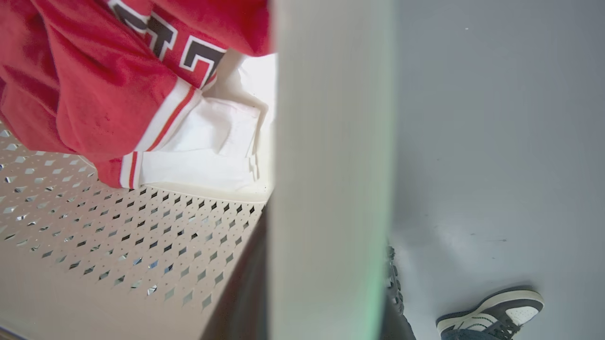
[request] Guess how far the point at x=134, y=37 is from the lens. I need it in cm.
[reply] 18.7 cm.
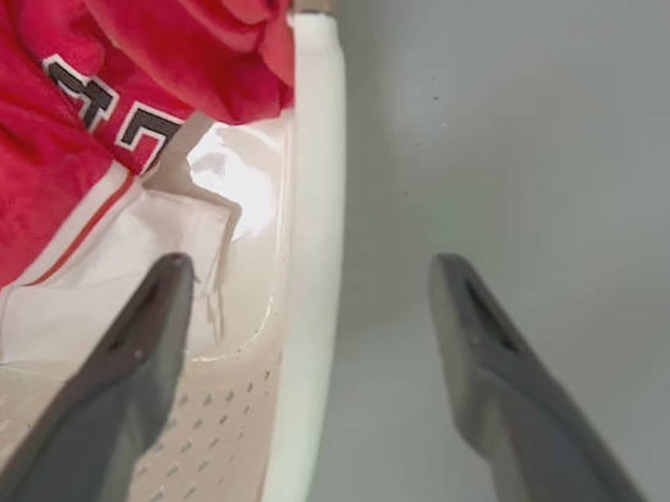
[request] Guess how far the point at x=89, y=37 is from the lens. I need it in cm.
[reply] 21.4 cm.
